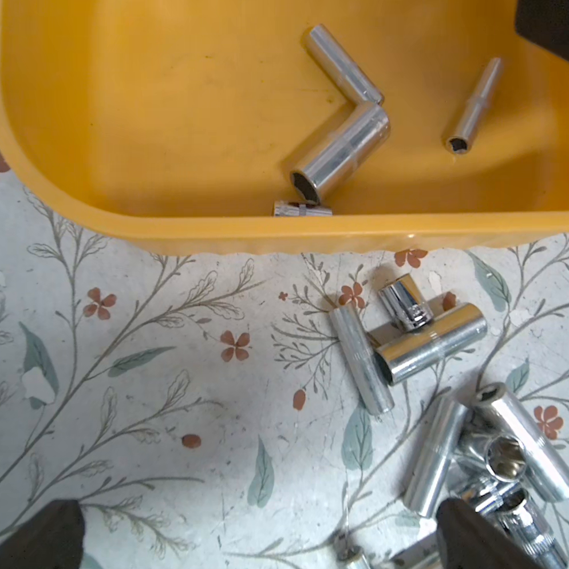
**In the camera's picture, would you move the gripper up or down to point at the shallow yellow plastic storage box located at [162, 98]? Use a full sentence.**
As shown by the wrist cam, the gripper reaches the shallow yellow plastic storage box in aim by moving up.

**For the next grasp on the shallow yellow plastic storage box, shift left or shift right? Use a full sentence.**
The side of the gripper that the shallow yellow plastic storage box is on is the left.

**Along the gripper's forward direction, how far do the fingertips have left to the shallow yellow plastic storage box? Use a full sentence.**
Projected onto the approach axis, the distance from the fingertips to the shallow yellow plastic storage box comes to 13.8 cm.

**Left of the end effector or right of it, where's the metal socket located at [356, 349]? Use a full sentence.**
The side of the gripper that the metal socket located at [356, 349] is on is the right.

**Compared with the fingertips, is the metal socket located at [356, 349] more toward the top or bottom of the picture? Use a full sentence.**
The metal socket located at [356, 349] is nearer the top of the picture than the fingertips.

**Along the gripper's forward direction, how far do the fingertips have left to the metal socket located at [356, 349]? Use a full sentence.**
Counting only the direction the gripper points, the metal socket located at [356, 349] is ahead of the jaw tips by 7.8 cm.

